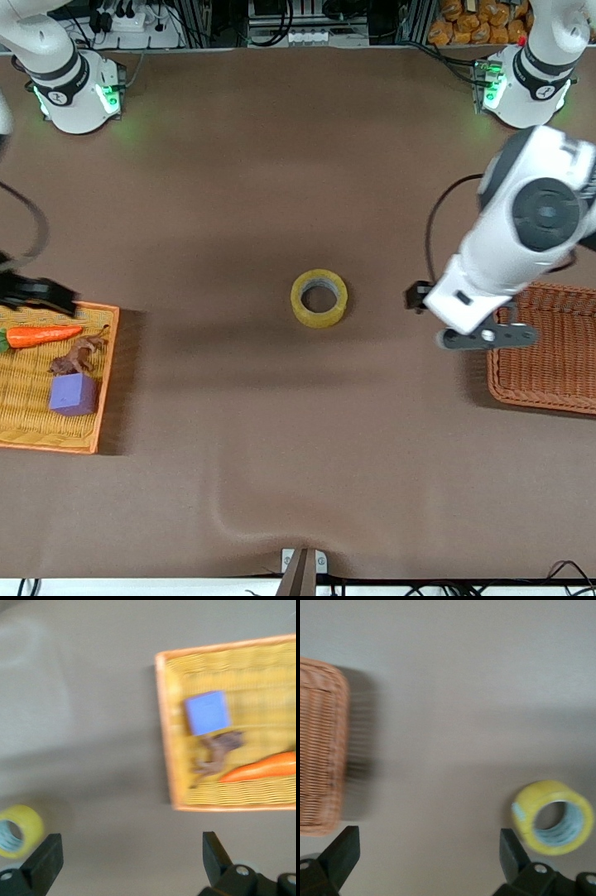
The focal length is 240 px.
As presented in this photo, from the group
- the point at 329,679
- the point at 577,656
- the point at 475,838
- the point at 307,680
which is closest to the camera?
the point at 329,679

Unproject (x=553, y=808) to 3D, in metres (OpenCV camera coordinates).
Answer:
(0.184, 0.105, 0.414)

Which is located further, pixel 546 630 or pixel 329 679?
pixel 546 630

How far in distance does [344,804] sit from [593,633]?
1.554ft

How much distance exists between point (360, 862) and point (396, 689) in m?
0.313

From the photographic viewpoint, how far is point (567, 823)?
40.0 centimetres

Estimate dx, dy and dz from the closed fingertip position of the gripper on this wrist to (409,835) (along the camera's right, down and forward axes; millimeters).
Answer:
(-55, 88, 251)

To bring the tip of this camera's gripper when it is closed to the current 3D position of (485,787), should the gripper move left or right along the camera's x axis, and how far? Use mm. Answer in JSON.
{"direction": "right", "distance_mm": 76}

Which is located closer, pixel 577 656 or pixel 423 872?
pixel 577 656

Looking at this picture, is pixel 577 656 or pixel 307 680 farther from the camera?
pixel 577 656

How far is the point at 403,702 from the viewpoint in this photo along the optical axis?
0.367m

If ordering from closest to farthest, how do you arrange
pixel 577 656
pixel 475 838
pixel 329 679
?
1. pixel 329 679
2. pixel 577 656
3. pixel 475 838

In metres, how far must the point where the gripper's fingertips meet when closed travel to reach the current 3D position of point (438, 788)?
0.234

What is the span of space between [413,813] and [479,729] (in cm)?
17.8

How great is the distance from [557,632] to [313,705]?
1.249ft

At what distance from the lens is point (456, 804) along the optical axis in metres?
0.405

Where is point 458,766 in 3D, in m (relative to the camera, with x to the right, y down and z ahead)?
(0.018, 0.030, 0.391)

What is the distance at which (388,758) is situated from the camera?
0.384 meters

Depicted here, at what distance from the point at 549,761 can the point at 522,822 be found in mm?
110

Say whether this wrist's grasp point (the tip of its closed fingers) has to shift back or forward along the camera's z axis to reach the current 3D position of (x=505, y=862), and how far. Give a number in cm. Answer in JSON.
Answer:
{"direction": "back", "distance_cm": 2.7}

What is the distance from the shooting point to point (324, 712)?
0.361 meters

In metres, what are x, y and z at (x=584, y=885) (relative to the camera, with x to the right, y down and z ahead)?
(0.054, 0.054, 0.093)

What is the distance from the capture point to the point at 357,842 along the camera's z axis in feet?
0.477

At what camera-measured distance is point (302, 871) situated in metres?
0.099

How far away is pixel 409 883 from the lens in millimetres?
434

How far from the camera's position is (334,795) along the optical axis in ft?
1.080

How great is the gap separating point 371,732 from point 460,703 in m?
0.146
